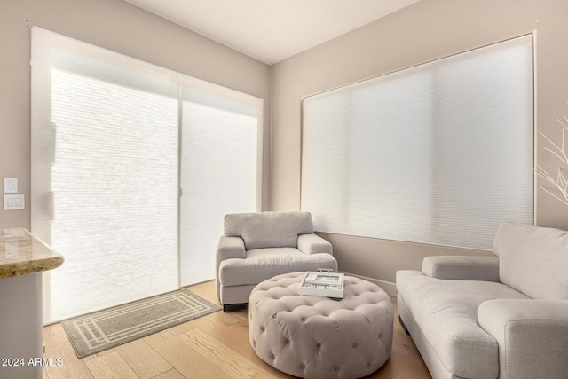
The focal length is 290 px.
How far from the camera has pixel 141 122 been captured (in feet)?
9.21

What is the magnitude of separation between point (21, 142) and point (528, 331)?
3.27 meters

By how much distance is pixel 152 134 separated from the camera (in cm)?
289

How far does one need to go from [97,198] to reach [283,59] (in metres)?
2.87

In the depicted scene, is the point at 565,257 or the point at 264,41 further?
the point at 264,41

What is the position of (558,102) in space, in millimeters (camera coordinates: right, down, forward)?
(1982, -628, 2062)

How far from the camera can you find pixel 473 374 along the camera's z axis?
121 cm

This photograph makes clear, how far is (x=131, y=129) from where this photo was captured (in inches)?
108

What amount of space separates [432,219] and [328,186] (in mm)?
1197

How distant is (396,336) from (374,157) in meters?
1.73

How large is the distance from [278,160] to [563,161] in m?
2.89

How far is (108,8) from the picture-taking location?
2.60 meters

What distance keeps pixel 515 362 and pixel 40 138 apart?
323cm

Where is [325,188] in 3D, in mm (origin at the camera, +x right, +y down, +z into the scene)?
(504, -11, 3494)

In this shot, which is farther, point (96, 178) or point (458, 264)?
point (96, 178)

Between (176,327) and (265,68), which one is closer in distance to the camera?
(176,327)

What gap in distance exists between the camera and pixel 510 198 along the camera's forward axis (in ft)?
7.50

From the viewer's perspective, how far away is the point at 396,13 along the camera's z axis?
2.88 metres

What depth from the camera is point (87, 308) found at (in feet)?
8.14

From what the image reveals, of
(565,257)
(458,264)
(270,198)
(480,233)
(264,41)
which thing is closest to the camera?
(565,257)

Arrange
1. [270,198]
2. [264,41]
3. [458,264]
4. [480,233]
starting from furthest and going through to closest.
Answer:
[270,198] > [264,41] > [480,233] > [458,264]

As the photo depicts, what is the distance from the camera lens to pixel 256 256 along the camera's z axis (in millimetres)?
2684

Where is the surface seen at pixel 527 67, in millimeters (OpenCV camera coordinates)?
(1884, -940, 2211)
